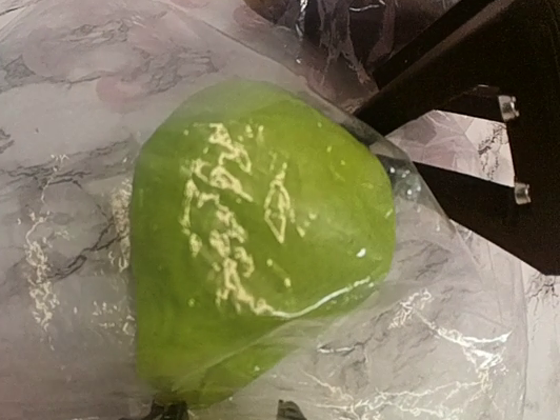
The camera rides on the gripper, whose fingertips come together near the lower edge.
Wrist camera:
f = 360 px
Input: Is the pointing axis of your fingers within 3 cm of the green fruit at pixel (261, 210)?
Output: Nope.
